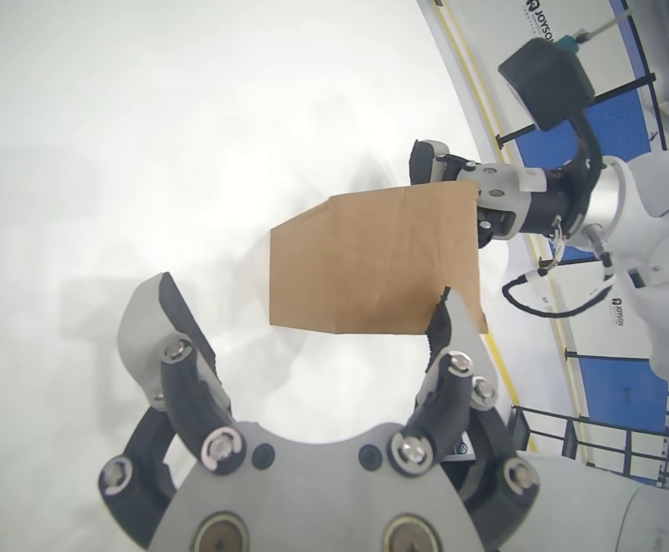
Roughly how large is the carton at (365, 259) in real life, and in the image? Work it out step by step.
True size ~ 13.5 cm
Opposite edges: (270, 262), (478, 257)
Size in pixels = sqrt((478 - 270)**2 + (262 - 257)**2) = 208 px
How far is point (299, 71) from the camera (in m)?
0.236
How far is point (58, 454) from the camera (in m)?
0.116
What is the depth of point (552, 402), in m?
2.615
